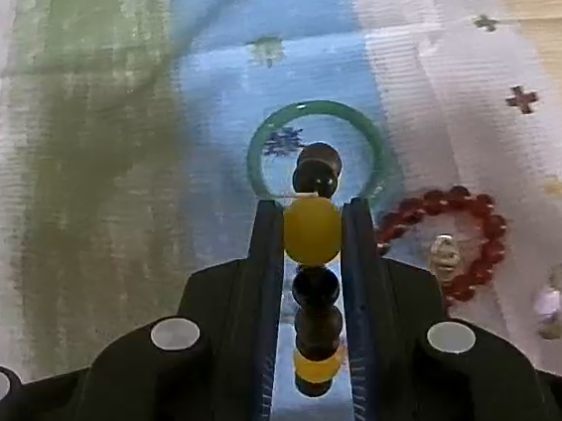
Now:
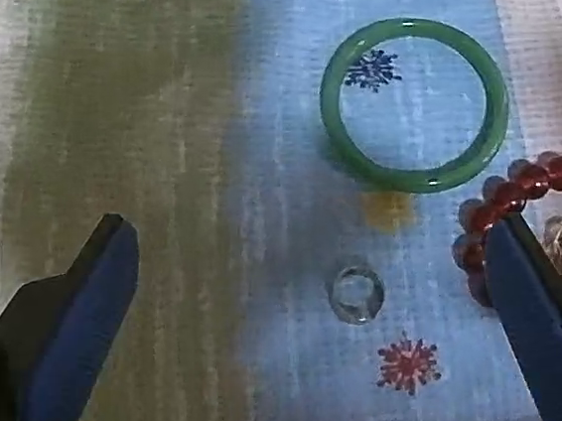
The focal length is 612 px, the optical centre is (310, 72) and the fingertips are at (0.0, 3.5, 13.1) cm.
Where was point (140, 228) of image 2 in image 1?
[123, 271]
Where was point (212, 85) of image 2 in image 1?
[166, 165]
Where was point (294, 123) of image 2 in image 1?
[229, 187]
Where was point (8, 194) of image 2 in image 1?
[25, 254]
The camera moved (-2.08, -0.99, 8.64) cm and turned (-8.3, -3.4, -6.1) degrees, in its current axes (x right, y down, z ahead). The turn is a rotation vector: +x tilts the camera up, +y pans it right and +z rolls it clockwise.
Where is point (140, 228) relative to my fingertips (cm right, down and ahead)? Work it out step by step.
Same point in image 1: (123, 271)
Lens distortion: too large to triangulate
Depth by eye ≈ 20.6 cm
Right of the camera ≈ -6.0 cm
Down from the camera ≈ 5.5 cm
Offset = (right, down, depth) − fingertips = (-6.0, 5.5, 20.6) − (0.0, 3.5, 13.1) = (-6.0, 2.0, 7.5) cm
If I closed now, would that point be between the fingertips? no
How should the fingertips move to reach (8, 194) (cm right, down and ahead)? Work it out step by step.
Same point in image 1: (25, 254)
Lens distortion: too large to triangulate
Depth by eye ≈ 20.6 cm
Right of the camera ≈ -11.3 cm
Down from the camera ≈ 4.5 cm
Offset = (right, down, depth) − fingertips = (-11.3, 4.5, 20.6) − (0.0, 3.5, 13.1) = (-11.3, 1.0, 7.5) cm
If I closed now, would that point be between the fingertips? no
